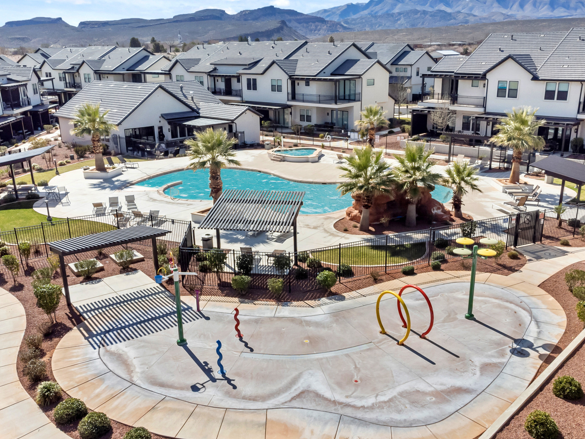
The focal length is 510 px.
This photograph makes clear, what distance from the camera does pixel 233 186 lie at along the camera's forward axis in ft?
138

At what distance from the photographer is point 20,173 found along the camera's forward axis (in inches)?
1802

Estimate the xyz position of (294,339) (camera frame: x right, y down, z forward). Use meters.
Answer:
(0.06, 4.19, 17.62)

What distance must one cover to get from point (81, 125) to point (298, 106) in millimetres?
27927

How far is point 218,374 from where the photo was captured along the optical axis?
51.5 ft

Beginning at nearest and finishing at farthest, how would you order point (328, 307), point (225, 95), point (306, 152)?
point (328, 307)
point (306, 152)
point (225, 95)

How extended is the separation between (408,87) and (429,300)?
2621 inches

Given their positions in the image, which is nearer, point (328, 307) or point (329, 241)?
point (328, 307)

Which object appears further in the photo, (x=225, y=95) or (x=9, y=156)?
(x=225, y=95)

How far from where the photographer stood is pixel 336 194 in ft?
129

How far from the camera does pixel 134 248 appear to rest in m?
26.8

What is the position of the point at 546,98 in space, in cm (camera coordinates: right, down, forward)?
(2401, -1139, 4803)

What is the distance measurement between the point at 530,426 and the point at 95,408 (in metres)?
11.5

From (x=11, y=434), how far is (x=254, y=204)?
1455 centimetres

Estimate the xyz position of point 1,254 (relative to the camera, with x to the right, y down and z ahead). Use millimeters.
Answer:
(-13851, 1701, 24786)

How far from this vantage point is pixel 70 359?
1675 centimetres

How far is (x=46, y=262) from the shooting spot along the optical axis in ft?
82.8

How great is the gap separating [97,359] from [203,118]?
137 feet

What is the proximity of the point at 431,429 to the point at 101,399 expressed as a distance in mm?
9295

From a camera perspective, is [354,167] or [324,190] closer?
[354,167]

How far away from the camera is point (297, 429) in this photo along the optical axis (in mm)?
13078

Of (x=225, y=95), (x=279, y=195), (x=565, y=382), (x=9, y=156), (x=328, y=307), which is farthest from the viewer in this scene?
(x=225, y=95)

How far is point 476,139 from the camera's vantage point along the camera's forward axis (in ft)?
163
